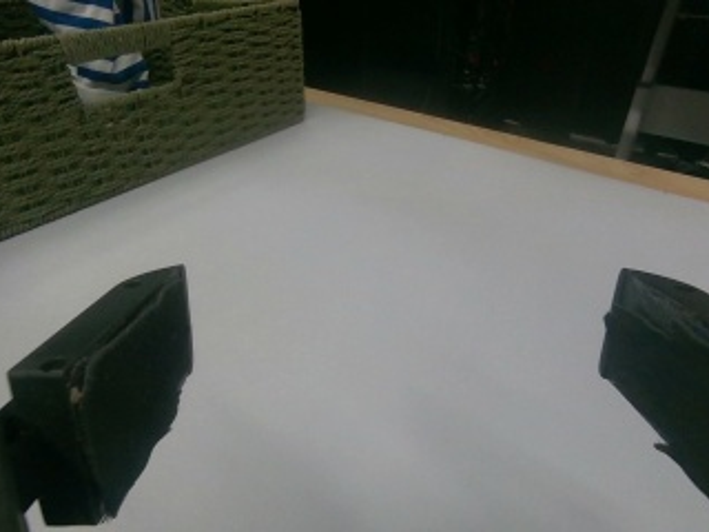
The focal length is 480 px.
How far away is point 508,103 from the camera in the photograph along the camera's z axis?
1841 millimetres

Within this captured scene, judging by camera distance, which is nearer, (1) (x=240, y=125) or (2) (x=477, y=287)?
(2) (x=477, y=287)

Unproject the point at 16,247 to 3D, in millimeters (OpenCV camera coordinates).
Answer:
(-234, -13, 327)

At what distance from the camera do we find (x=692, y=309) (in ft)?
0.245

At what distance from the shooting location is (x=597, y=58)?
1.541 metres

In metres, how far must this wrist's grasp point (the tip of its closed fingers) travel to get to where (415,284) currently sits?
0.183

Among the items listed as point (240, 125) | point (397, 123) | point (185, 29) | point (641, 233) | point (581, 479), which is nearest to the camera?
point (581, 479)

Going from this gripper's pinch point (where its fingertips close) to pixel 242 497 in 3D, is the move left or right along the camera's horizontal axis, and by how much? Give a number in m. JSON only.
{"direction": "left", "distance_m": 0.051}

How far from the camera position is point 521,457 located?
20.0 cm

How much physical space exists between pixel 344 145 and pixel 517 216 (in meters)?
0.189

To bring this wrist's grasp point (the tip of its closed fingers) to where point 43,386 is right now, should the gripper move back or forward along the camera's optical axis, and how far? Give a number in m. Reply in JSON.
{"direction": "back", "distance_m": 0.055}

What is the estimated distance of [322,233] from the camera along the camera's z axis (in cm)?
34.0

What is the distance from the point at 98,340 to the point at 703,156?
1.942m

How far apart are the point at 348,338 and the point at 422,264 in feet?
0.262

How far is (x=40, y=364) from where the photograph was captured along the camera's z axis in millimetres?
59

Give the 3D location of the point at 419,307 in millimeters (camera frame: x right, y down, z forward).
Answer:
(37, 23, 277)

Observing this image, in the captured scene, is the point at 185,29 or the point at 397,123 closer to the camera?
the point at 185,29

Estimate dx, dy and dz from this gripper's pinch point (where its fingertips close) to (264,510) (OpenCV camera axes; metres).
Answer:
(-0.041, 0.088, 0.071)

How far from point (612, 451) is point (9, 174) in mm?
386

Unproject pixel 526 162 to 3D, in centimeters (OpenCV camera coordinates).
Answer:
(15.4, -9.2, 43.3)

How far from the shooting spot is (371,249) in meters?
0.324

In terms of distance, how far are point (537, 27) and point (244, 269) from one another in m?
1.713

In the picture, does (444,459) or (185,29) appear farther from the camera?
(185,29)

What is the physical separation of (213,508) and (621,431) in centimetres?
17.3

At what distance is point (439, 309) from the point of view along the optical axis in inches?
10.78

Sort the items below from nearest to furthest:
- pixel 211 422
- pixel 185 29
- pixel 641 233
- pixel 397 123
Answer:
pixel 211 422, pixel 641 233, pixel 185 29, pixel 397 123

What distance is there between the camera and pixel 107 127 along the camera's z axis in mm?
360
